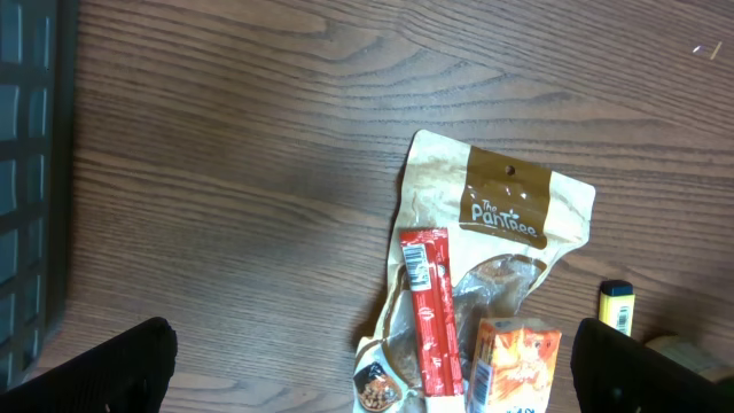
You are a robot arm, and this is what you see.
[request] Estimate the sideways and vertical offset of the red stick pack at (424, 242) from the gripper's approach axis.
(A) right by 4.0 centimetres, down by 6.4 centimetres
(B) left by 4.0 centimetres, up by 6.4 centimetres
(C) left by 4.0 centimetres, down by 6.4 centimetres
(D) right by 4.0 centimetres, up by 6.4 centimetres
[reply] (A)
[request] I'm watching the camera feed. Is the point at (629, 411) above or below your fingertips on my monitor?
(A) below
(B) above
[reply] (A)
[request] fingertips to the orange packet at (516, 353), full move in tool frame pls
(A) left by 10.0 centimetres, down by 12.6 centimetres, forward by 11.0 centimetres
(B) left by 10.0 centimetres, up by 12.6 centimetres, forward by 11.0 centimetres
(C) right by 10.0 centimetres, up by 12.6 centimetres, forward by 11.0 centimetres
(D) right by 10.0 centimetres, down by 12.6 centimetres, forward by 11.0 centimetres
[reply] (D)
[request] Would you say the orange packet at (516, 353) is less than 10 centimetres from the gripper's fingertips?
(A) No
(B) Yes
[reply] (A)
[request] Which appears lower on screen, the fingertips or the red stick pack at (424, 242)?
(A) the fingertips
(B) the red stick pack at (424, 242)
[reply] (A)
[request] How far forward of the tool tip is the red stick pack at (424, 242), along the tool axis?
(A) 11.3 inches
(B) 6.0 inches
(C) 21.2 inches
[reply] (B)
